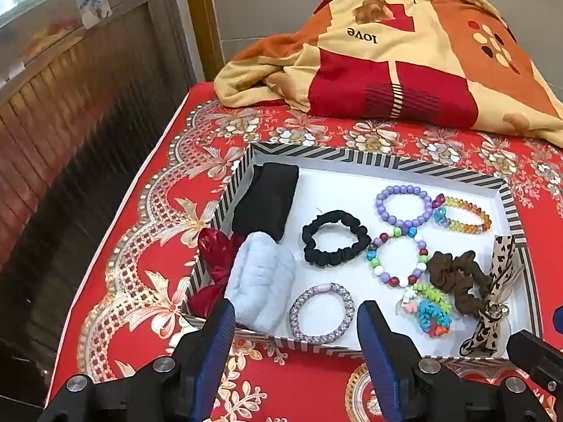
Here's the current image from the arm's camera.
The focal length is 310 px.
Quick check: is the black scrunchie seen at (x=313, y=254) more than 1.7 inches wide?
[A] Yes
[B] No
[A] Yes
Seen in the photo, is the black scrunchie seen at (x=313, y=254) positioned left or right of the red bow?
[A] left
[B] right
[B] right
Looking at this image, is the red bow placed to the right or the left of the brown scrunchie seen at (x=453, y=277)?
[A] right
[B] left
[B] left
